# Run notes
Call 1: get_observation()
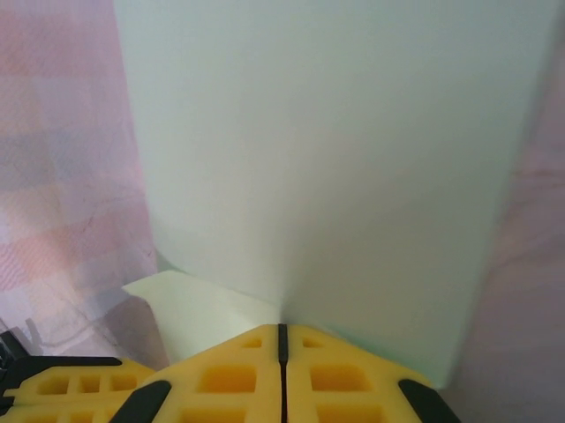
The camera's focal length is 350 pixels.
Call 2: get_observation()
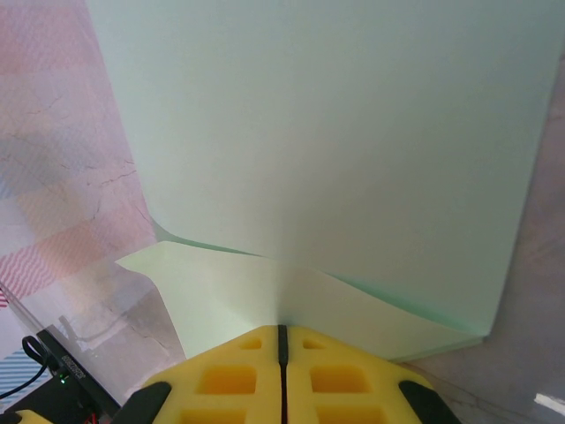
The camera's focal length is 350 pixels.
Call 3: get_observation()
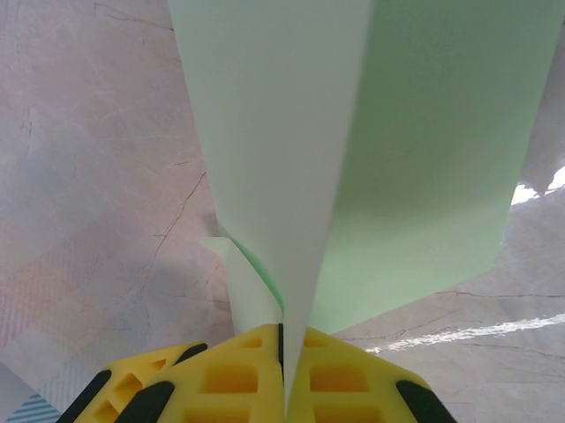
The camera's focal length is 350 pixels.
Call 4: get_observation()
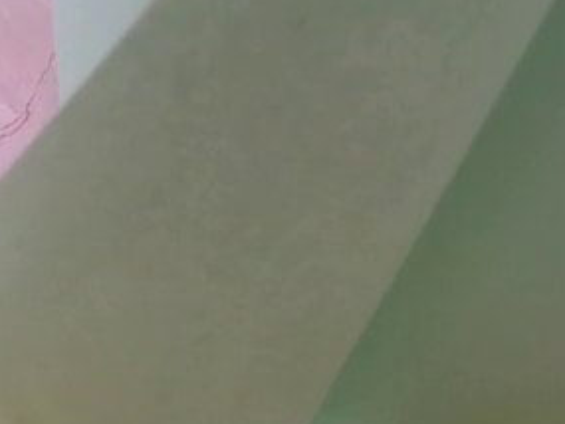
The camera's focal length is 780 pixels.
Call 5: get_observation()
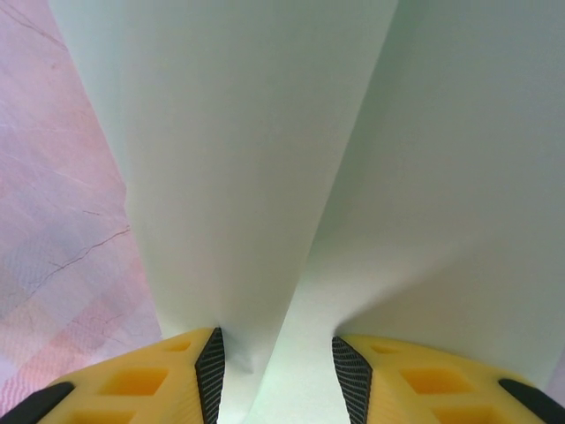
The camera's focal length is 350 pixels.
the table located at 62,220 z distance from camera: 0.111 m
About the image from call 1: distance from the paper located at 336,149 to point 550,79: 0.034 m
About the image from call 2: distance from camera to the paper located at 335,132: 0.060 m
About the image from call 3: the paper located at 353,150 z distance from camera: 0.096 m
